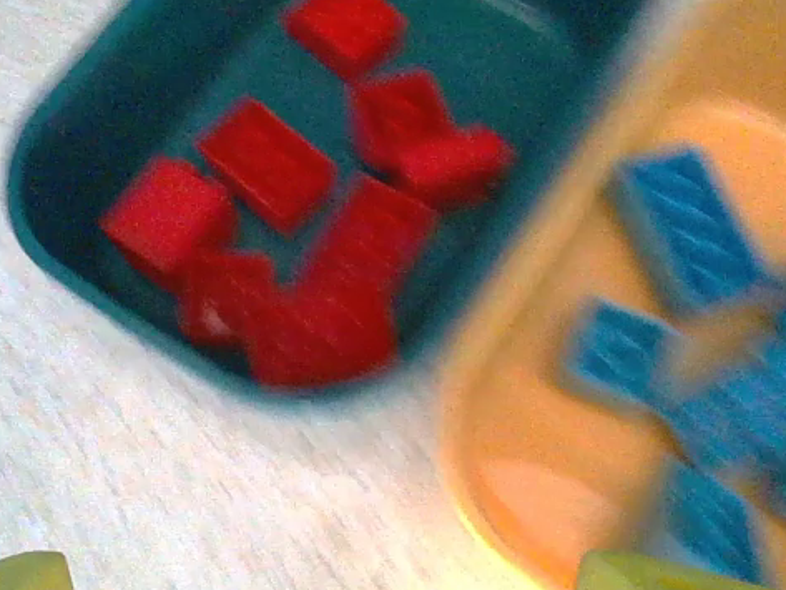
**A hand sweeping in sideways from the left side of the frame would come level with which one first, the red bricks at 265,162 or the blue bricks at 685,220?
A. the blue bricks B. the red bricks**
B. the red bricks

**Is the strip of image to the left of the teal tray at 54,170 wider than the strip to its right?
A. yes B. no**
B. no

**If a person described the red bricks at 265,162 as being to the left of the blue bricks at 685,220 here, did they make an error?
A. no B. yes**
A. no

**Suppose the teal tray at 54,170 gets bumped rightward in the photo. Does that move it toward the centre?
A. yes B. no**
A. yes

